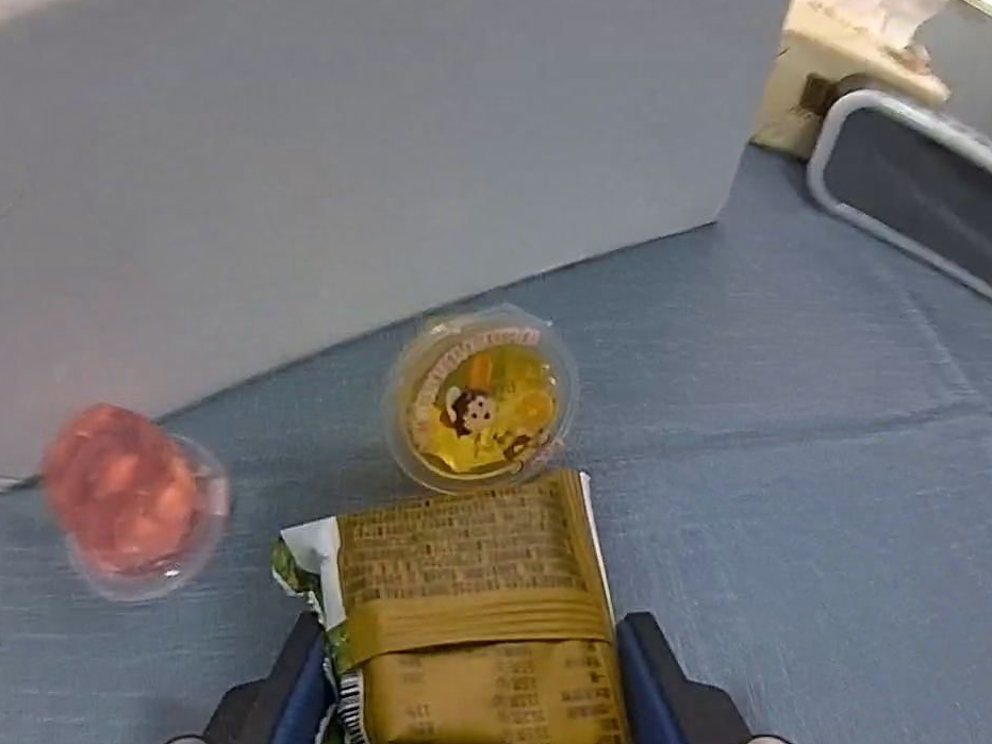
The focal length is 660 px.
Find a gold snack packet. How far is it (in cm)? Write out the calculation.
Position in the image: (469, 622)
Edges: (333, 680), (612, 632)
Span in the image = √((612 − 333)² + (680 − 632)²) = 283 px
Physical span ≈ 4.7 cm
Depth = focal length × physical span / span in the image = 660 × 4.7 / 283 = 11.0 cm
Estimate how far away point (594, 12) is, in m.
0.14
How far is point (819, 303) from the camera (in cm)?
22.7
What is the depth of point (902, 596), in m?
0.15
